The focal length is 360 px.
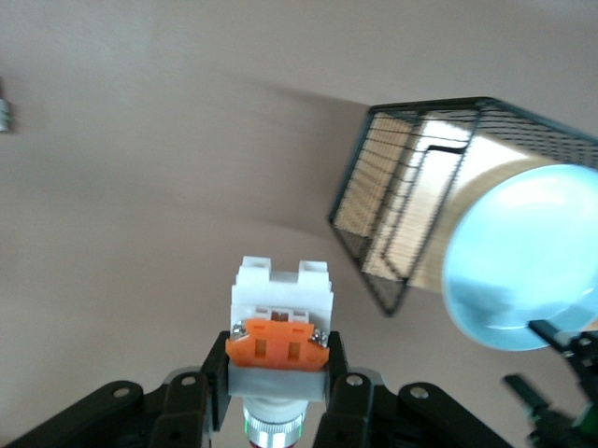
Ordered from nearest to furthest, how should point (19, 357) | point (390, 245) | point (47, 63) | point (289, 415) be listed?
point (289, 415) < point (390, 245) < point (47, 63) < point (19, 357)

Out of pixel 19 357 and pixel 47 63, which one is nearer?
pixel 47 63

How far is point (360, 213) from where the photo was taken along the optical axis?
46.1 cm

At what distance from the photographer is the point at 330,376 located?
4.89 inches

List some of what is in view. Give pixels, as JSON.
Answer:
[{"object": "basket", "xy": [374, 215]}, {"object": "red button", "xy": [273, 436]}]

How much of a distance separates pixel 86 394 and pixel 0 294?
0.189 m

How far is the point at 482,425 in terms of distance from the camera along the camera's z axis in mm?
94

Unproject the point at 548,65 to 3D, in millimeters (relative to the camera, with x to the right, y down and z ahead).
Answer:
(310, -205, 452)

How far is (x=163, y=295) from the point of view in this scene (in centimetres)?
50.2

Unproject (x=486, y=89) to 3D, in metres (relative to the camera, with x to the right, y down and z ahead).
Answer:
(0.233, -0.176, 0.454)

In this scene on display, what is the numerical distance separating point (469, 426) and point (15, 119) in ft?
1.746

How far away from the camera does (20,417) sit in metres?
0.542

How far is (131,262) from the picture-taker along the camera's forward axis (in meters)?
0.484

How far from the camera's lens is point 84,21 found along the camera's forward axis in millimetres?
398

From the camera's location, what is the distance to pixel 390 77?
441 millimetres

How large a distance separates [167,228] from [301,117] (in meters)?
0.224

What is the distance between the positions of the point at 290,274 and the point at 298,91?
343mm

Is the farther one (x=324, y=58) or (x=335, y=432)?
(x=324, y=58)
